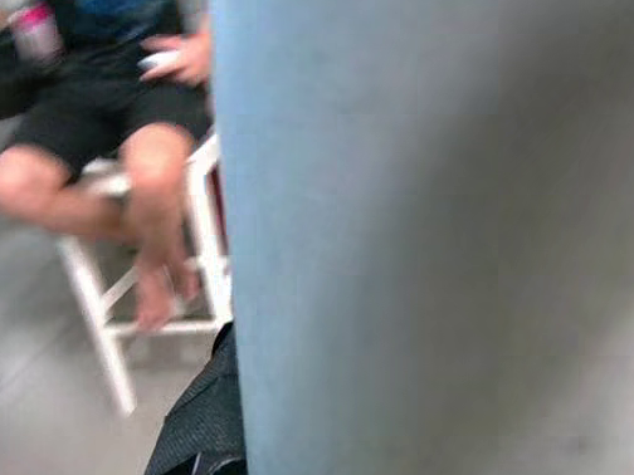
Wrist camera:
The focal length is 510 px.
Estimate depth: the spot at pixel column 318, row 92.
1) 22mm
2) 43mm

2)

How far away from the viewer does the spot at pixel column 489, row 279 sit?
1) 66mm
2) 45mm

2)

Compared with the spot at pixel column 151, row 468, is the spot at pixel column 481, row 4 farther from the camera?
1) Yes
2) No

2)

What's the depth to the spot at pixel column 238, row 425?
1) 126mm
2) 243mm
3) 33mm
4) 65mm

4)

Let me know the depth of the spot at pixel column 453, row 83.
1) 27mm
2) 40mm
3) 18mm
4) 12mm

2)

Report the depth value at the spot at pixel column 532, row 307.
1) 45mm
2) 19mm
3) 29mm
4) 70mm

1)

